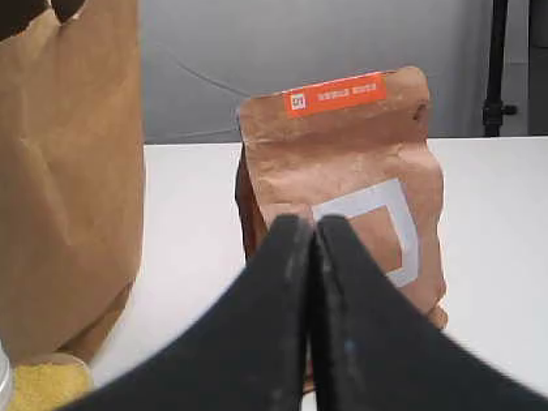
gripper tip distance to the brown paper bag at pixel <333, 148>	25.9 centimeters
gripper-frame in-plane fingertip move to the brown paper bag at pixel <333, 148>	2.0 centimeters to the right, 7.7 centimeters down
